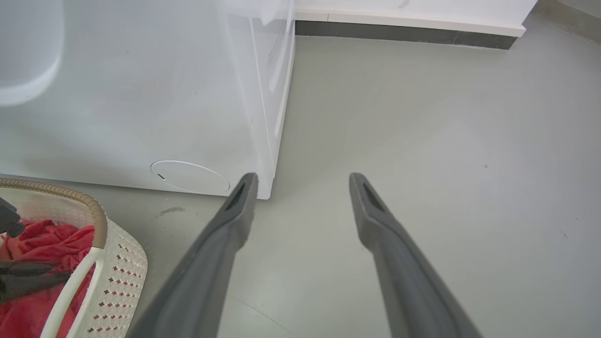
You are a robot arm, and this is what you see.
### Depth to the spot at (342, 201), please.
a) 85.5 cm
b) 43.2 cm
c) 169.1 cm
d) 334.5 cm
b)

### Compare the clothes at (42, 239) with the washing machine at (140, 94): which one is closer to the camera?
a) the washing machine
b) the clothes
a)

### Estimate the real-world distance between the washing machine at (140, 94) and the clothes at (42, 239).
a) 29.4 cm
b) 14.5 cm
a)

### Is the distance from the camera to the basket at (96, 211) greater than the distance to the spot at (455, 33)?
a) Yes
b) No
b)

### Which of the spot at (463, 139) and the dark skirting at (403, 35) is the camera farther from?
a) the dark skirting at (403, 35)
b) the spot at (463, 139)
a)

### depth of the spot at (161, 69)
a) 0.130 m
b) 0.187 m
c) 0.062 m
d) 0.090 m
b)

